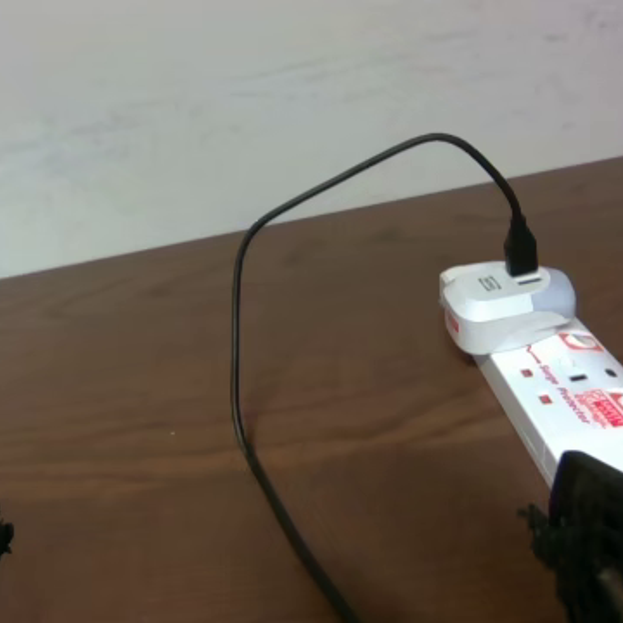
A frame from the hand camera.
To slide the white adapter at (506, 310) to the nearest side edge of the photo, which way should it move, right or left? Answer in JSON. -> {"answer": "right"}
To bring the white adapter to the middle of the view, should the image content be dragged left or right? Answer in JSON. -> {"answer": "left"}
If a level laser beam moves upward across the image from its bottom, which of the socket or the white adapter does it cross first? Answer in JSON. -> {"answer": "the socket"}
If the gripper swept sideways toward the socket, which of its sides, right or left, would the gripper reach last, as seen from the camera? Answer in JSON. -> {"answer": "right"}
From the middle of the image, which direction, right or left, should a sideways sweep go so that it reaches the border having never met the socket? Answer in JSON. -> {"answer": "left"}
